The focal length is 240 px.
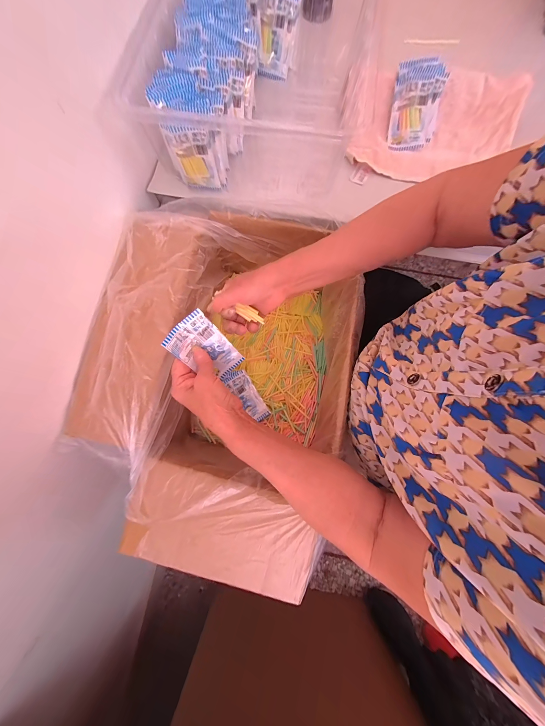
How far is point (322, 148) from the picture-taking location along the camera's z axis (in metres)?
0.447

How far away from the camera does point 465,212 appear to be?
0.828 feet

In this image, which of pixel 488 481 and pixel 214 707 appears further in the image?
pixel 214 707

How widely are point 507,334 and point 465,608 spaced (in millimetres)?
198

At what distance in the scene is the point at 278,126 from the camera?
0.492 m

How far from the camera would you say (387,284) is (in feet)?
1.670

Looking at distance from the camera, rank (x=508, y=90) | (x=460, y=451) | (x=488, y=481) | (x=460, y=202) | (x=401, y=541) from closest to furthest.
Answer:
(x=488, y=481)
(x=460, y=451)
(x=401, y=541)
(x=460, y=202)
(x=508, y=90)

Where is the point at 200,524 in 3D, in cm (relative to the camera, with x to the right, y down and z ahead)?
(-9.0, 20.2, 29.8)

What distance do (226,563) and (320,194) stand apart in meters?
0.583

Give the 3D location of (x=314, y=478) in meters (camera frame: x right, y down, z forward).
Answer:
(0.047, 0.131, 0.272)

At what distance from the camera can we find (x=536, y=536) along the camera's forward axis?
14.4cm

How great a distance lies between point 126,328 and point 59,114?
3.033 ft

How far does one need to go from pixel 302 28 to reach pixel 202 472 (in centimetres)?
93.5

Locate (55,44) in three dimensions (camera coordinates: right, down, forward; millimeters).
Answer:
(-536, -787, 590)

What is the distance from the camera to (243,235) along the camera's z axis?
0.402 meters

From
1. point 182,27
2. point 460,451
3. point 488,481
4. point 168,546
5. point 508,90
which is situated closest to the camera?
point 488,481

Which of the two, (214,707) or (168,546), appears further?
(214,707)

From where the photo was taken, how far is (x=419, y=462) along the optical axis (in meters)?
0.216

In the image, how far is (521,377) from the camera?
172mm

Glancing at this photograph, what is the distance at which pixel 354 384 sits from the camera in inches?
12.88

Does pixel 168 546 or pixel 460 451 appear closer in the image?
pixel 460 451

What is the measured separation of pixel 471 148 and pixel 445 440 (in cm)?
57.9

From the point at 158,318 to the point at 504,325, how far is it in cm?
36.1
